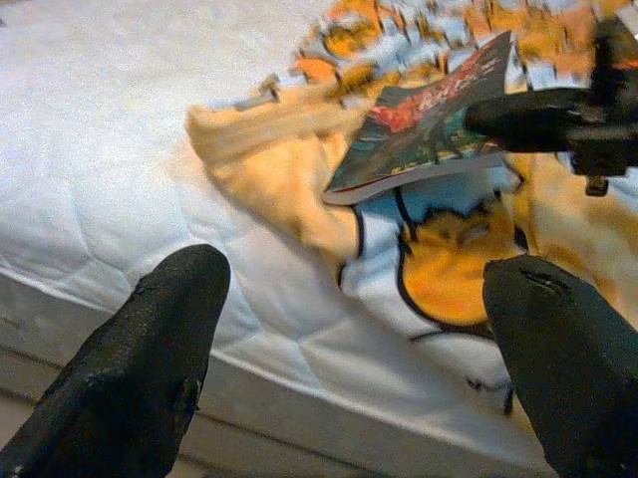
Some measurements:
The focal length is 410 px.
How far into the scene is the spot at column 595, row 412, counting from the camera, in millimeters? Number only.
64
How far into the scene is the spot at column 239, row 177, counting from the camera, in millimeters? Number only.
367
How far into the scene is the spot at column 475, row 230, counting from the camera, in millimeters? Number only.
311
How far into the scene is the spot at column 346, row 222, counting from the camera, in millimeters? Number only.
310
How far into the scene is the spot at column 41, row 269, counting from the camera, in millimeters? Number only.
434
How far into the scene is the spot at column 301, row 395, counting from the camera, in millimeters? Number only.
392
